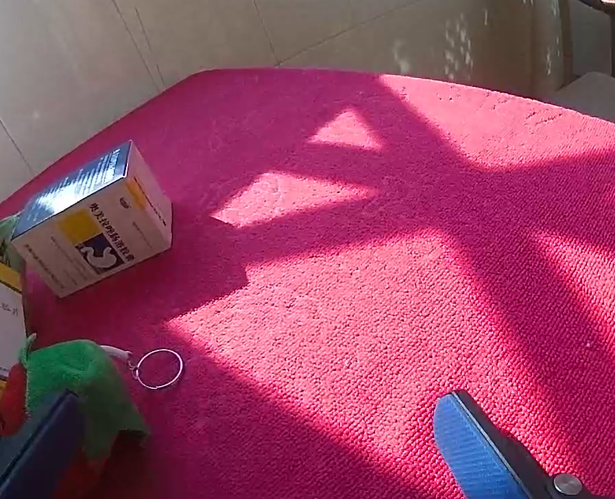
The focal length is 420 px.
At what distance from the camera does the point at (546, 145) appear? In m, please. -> around 0.189 metres
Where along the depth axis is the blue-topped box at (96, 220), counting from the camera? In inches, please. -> around 7.8 inches
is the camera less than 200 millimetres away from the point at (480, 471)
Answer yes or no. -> yes
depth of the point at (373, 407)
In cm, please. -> around 12.3 centimetres
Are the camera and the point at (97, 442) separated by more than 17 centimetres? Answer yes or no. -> no
